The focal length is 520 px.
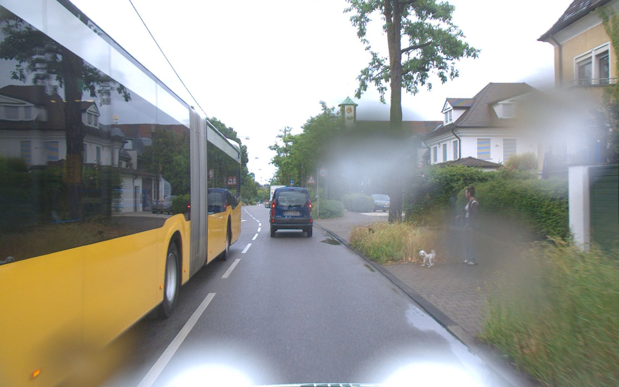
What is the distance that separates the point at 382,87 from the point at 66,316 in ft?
47.5

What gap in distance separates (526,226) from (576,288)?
9.32 m

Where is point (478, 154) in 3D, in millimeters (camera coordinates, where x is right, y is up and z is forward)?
(12326, 2577, 39103)

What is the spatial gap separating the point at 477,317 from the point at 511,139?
35.6 metres

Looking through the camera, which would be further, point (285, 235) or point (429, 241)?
point (285, 235)

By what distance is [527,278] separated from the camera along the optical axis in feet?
16.9

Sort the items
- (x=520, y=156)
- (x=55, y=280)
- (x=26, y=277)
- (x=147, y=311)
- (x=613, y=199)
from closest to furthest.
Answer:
(x=26, y=277)
(x=55, y=280)
(x=147, y=311)
(x=613, y=199)
(x=520, y=156)

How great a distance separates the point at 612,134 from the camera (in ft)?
56.3

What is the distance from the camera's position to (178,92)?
6.81m

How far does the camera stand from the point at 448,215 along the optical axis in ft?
80.6

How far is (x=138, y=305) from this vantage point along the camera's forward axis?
16.0ft

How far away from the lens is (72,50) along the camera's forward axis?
3.53 meters

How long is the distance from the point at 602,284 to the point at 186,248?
5081 mm

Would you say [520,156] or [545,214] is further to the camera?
[520,156]

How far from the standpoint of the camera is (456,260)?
1124 cm

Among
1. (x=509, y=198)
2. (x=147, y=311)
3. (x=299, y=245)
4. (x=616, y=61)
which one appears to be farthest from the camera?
(x=616, y=61)

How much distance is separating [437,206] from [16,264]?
922 inches

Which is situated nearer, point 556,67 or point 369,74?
point 369,74

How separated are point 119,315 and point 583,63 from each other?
22.0 meters

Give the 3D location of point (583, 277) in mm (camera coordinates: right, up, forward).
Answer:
(2213, -681, 4278)

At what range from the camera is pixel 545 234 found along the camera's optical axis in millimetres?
12234

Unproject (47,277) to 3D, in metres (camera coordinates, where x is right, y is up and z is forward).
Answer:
(-1.61, -0.50, 3.14)

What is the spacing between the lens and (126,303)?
180 inches
